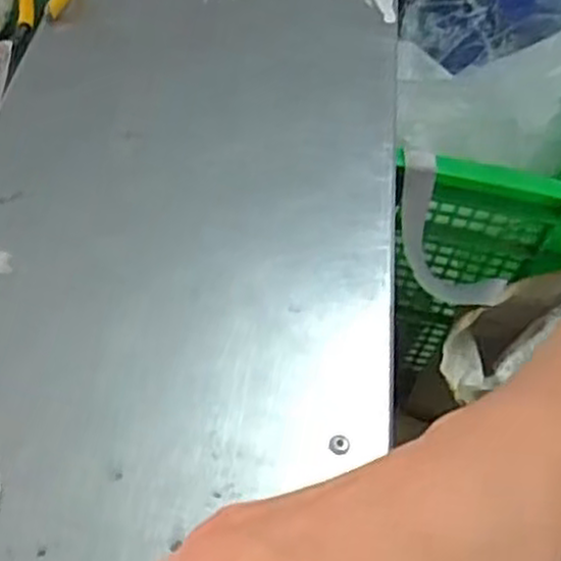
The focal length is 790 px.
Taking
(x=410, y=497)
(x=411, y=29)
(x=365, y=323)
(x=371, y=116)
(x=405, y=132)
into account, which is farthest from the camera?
(x=411, y=29)

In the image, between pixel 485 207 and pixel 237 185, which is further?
pixel 485 207

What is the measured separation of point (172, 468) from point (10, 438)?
7.2cm

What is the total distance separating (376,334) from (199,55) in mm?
227

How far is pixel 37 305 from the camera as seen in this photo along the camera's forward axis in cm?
37.5

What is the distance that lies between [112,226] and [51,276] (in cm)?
4.4

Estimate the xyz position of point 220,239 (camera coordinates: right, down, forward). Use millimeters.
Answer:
(-33, -22, 422)

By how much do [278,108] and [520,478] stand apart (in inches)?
12.67

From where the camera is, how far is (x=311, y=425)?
0.362 metres

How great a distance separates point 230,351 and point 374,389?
0.230ft

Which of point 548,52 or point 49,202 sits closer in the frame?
point 49,202

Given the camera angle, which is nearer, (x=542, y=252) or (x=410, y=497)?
(x=410, y=497)

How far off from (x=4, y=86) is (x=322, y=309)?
0.249 metres

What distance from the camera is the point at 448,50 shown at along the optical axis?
943mm

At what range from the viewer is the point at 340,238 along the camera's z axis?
431mm

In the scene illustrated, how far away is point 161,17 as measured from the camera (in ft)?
1.709

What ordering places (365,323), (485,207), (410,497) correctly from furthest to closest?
(485,207) > (365,323) > (410,497)

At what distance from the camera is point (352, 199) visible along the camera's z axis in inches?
17.83

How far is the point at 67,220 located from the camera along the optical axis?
1.333 ft

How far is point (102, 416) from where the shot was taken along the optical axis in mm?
349

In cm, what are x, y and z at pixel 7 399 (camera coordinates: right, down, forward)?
(-12.3, 5.3, 34.5)

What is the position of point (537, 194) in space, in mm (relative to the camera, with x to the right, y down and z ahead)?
(237, -81, 755)

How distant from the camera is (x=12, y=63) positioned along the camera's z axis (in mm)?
483
